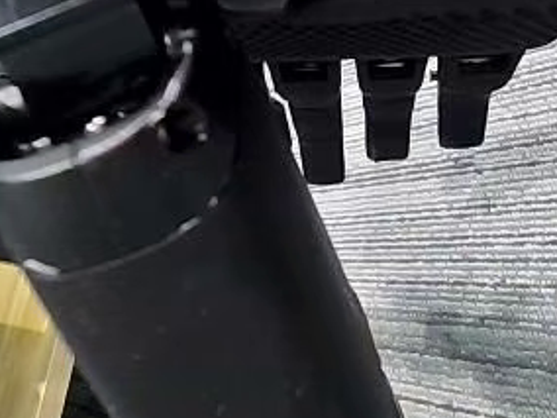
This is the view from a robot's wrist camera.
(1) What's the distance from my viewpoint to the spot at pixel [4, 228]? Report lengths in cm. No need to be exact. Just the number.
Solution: 6
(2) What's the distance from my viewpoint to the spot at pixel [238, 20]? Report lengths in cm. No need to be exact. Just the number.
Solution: 6
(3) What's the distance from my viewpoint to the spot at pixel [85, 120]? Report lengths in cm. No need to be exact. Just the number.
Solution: 6
